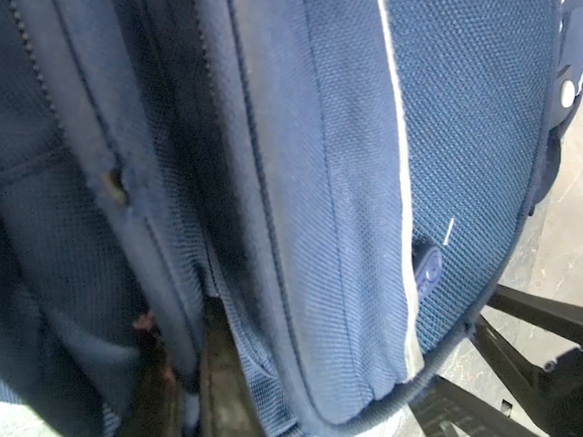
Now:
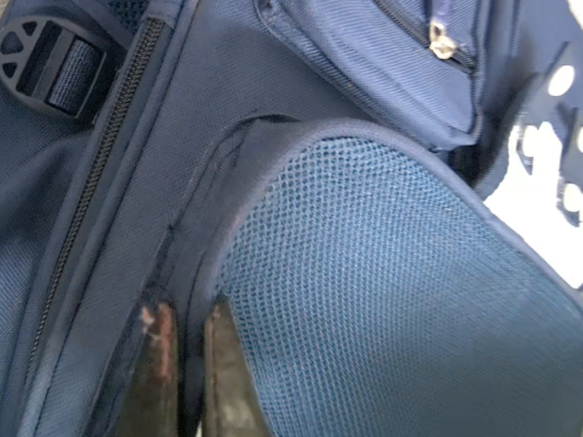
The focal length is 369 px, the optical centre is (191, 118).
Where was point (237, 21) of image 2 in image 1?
out of view
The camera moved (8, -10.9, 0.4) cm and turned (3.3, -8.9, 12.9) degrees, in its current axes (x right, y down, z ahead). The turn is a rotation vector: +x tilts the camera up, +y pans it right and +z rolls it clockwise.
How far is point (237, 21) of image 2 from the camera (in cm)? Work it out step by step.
In image 1: out of view, so can't triangulate
Depth by eye ≈ 11.9 cm
